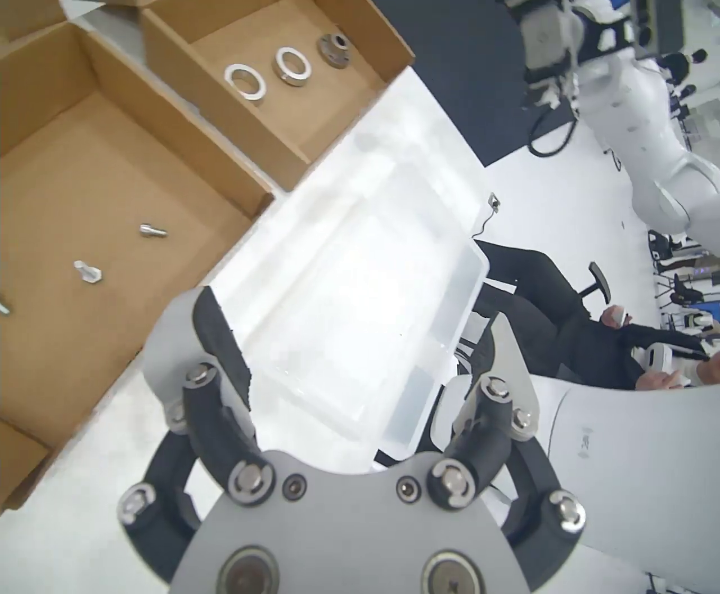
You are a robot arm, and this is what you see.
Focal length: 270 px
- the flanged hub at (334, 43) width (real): 4.8 cm
